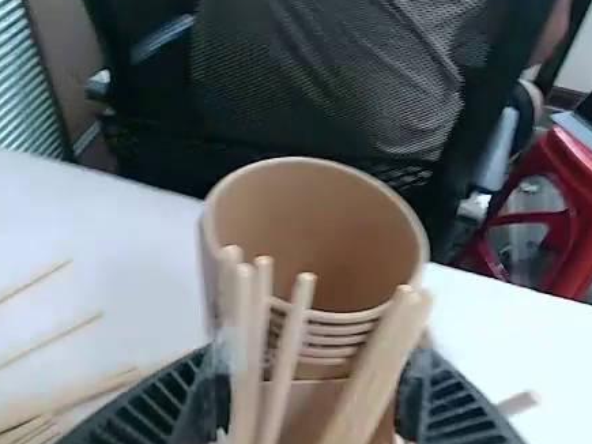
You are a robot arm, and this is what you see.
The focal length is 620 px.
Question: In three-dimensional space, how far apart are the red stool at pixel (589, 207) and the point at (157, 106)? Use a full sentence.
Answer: Measured point to point, the red stool at pixel (589, 207) and the point at (157, 106) are 760 mm apart.

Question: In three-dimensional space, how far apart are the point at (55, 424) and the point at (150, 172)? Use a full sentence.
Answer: Measured point to point, the point at (55, 424) and the point at (150, 172) are 442 mm apart.

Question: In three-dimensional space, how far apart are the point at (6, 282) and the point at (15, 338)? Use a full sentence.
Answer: Measured point to point, the point at (6, 282) and the point at (15, 338) are 48 mm apart.

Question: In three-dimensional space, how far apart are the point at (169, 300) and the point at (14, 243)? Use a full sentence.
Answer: Measured point to point, the point at (169, 300) and the point at (14, 243) are 126 mm apart.

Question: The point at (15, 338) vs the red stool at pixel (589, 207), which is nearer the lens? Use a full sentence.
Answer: The nearer to the camera, of the point at (15, 338) and the red stool at pixel (589, 207), is the point at (15, 338).

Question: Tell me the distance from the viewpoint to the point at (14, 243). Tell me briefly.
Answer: The depth of the point at (14, 243) is 434 mm.

